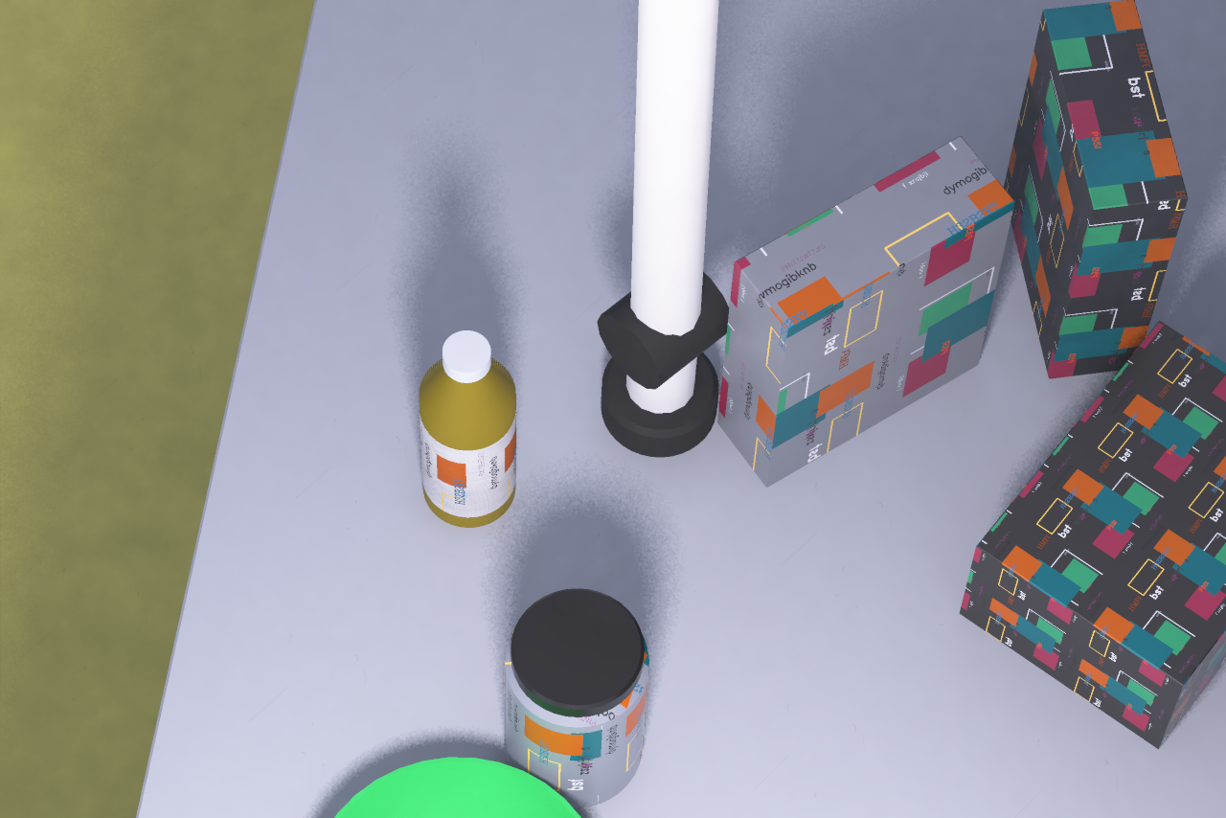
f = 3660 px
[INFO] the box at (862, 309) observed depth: 227cm
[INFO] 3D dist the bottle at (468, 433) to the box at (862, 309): 26cm
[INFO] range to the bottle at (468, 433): 228cm
